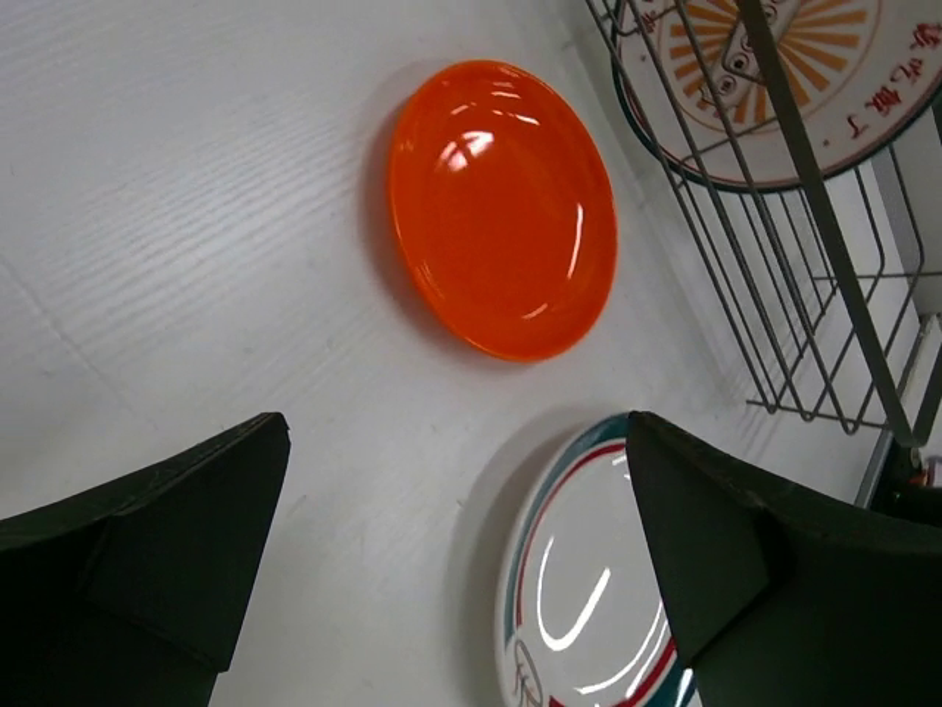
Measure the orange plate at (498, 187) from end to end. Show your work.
Actual size: about 14.8 cm
Edge pixels: (454, 65), (551, 356)
Size in pixels = sqrt((551 - 454)^2 + (356 - 65)^2) = 307 px
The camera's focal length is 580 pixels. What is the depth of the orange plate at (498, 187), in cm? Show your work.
Distance from the camera = focal length * actual size / size in pixels = 580 * 14.8 / 307 = 28.0 cm
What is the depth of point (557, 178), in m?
0.319
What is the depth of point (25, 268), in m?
0.182
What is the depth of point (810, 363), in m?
0.524
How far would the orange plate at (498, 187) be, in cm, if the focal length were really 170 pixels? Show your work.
Distance from the camera = focal length * actual size / size in pixels = 170 * 14.8 / 307 = 8.2 cm
